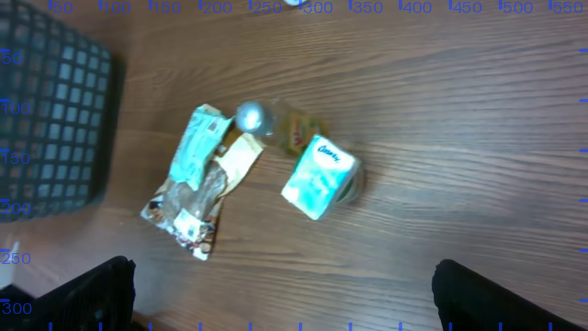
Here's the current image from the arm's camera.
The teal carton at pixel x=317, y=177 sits 21.1 centimetres from the gripper's fingertips.
